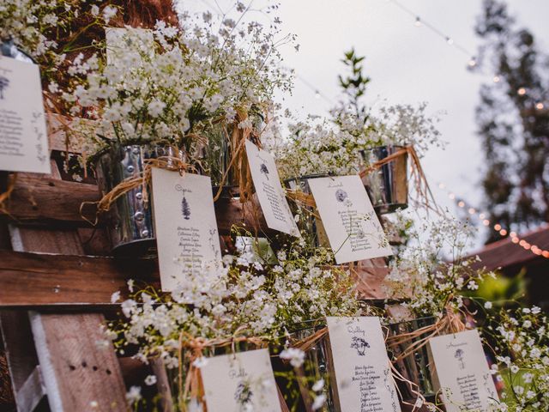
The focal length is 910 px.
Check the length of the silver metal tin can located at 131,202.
The length of the silver metal tin can located at 131,202 is about 13.4 cm.
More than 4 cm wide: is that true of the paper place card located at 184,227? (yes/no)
yes
